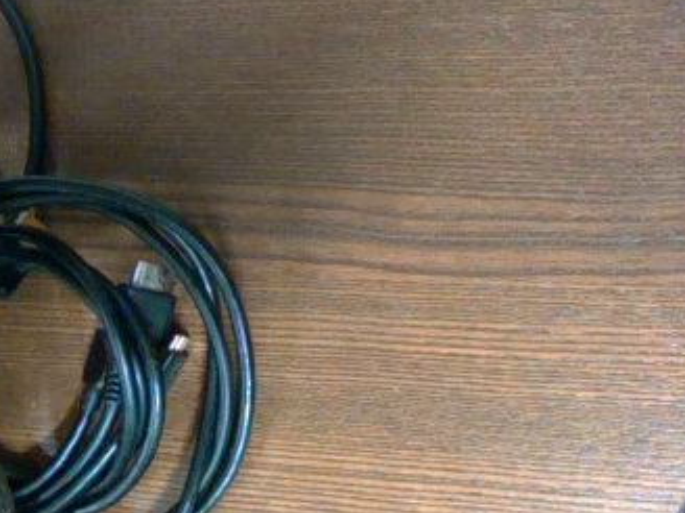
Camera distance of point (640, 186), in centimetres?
Point (640, 186) sits about 23.5 cm away.
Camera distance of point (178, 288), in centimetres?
Point (178, 288) sits about 25.9 cm away.
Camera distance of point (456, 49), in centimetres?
Point (456, 49) sits about 25.4 cm away.
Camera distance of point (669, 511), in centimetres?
Point (669, 511) sits about 21.9 cm away.
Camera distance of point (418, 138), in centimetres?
Point (418, 138) sits about 25.1 cm away.
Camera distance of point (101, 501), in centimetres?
Point (101, 501) sits about 23.2 cm away.
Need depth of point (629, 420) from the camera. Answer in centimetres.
Looks like 22.5 cm.
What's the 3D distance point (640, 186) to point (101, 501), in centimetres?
approx 21.6 cm
